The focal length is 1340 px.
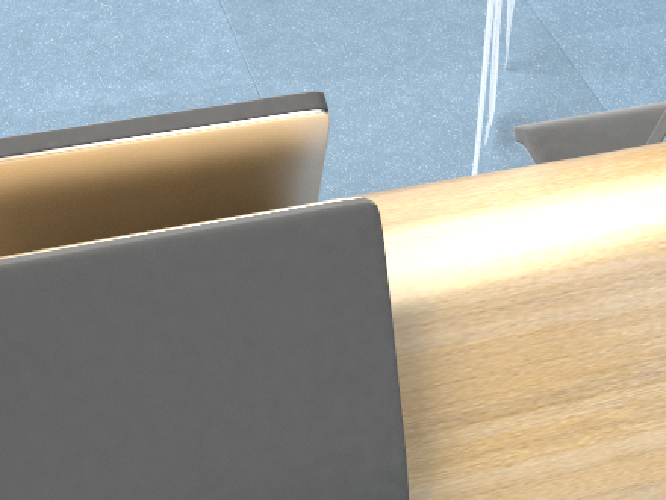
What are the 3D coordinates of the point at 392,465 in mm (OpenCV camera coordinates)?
(64, 233, 1439)

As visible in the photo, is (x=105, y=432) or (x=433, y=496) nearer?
(x=105, y=432)

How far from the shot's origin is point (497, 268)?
4.86 feet

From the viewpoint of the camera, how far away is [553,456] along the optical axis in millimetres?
1575

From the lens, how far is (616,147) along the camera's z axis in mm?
2238

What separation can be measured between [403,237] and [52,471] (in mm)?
445

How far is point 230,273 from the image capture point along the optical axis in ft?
4.36

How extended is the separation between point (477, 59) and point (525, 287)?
1.77 m

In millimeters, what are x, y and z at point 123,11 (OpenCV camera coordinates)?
(-502, -572, 3342)

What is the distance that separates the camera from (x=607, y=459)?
1.60 m

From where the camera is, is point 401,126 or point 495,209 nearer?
point 495,209

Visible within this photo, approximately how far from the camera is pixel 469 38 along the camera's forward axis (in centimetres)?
326

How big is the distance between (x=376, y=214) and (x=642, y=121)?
1.07 metres

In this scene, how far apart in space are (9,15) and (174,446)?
2183 millimetres

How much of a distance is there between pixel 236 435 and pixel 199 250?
0.67 feet

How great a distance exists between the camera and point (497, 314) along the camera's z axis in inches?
58.7

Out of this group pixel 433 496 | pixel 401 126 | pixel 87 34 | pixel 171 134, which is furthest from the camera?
pixel 87 34

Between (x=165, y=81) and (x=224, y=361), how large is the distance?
6.06 feet

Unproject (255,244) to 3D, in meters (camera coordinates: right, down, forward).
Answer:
(-0.08, 0.00, 1.33)

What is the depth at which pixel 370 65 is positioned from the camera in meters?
3.16

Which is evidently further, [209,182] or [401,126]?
[401,126]

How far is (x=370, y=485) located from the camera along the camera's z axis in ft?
4.73

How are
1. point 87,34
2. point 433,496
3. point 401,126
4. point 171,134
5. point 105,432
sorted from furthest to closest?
point 87,34 > point 401,126 > point 433,496 > point 171,134 > point 105,432
